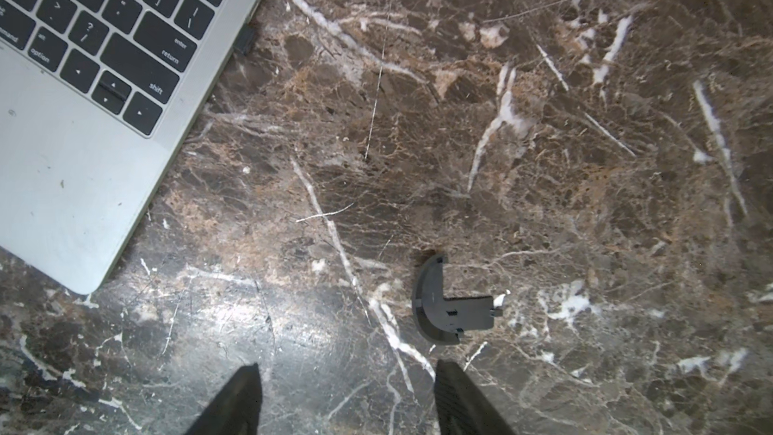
Operator check: the dark grey half-round plastic cover @ (448, 307) left or right of TCP? Return JSON.
Answer: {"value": "right"}
To aim at the wireless mouse receiver @ (246, 39), where should the TCP go, across and up or down (inches)? Return JSON. Use signs: + is right and up.
Answer: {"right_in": -2.2, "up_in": 3.4}
